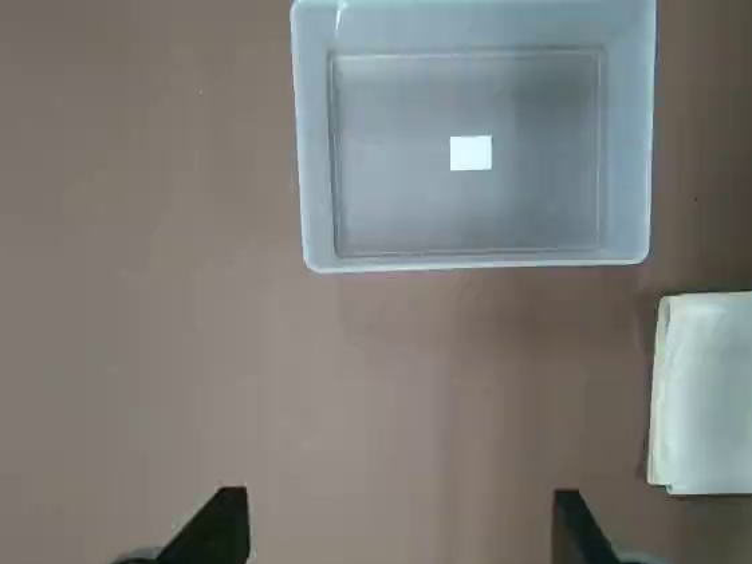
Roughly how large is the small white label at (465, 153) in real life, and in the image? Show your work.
Physical size ≈ 4.4 cm
Endpoints: (451, 153), (491, 153)
Size in the image = 491 − 451 = 40 px
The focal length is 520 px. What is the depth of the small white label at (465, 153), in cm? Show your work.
Distance = focal length × physical size ÷ size in the image = 520 × 4.4 ÷ 40 = 57.2 cm
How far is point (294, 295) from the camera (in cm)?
59.2
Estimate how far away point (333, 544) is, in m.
0.636
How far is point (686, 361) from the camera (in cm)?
59.3
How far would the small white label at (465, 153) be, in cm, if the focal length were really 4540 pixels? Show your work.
Distance = focal length × physical size ÷ size in the image = 4540 × 4.4 ÷ 40 = 499.4 cm
